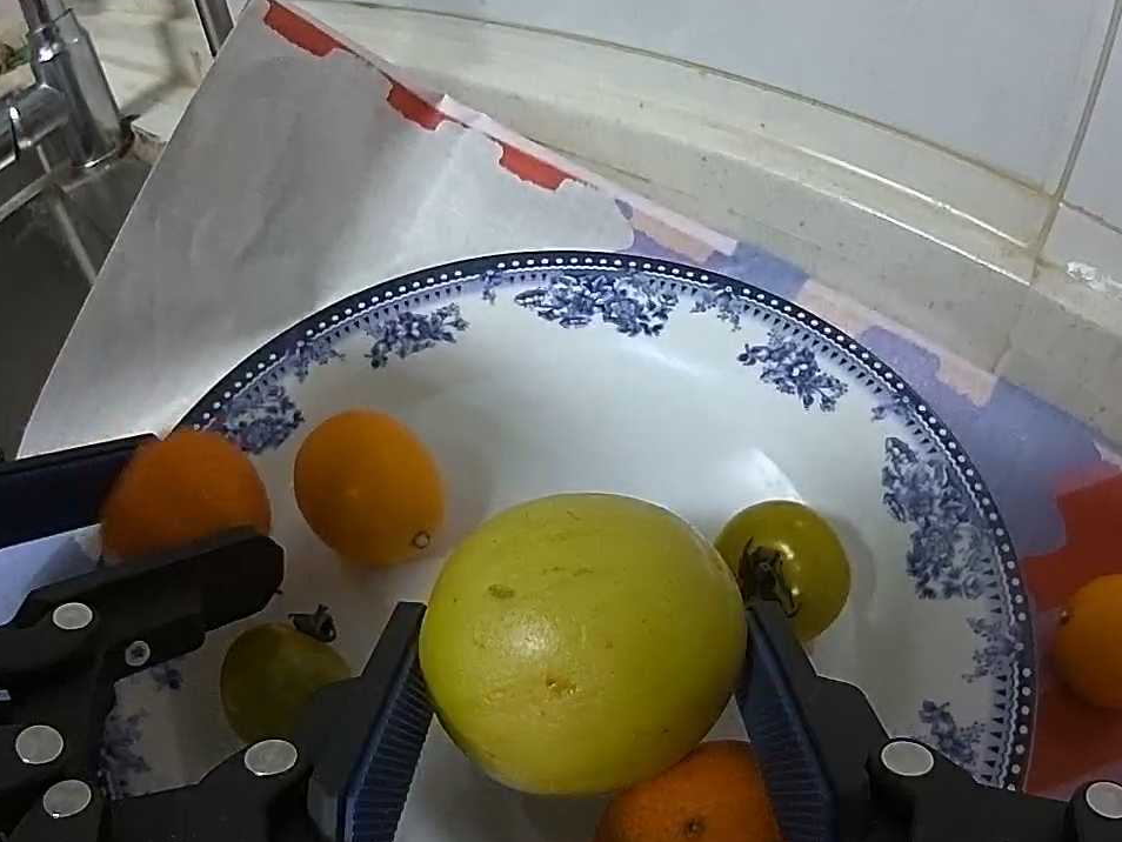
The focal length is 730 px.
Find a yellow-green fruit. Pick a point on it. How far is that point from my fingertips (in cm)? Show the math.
Where the fingertips would meet: at (592, 623), depth ≈ 12.9 cm
Yellow-green fruit: at (586, 625), depth ≈ 9.3 cm
Forward = object depth - fingertip depth = 9.3 - 12.9 = -3.6 cm
Right of the fingertips ≈ -0.1 cm
Down from the fingertips ≈ -1.0 cm
Straight-line distance = √(forward² + right² + down²) = √((-3.6)² + (-0.1)² + (-1.0)²) = 3.7 cm
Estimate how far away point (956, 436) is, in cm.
17.2
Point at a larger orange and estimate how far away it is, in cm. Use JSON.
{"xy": [187, 487], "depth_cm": 13.3}
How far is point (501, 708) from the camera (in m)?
0.092
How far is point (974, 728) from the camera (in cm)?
12.2
